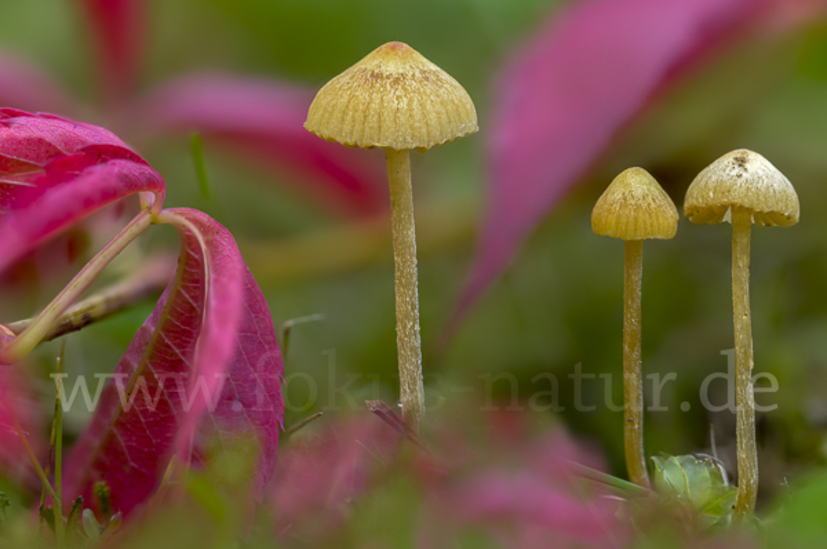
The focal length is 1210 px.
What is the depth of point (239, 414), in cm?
11.4
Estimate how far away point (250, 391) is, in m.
0.114
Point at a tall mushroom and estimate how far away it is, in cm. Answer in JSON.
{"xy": [396, 127], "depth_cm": 11.7}
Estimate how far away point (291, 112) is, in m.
0.152
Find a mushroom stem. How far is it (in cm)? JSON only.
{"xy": [743, 364], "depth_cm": 13.3}
